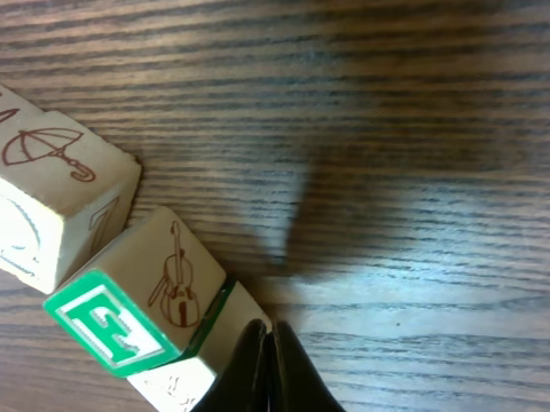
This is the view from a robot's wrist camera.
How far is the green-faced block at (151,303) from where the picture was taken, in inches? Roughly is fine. 3 in
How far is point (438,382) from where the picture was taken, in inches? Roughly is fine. 4 in
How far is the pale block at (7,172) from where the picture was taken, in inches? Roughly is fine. 3 in
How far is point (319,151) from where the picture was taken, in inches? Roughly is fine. 3 in
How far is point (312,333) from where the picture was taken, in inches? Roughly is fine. 5 in
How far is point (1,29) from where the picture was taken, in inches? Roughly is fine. 4 in
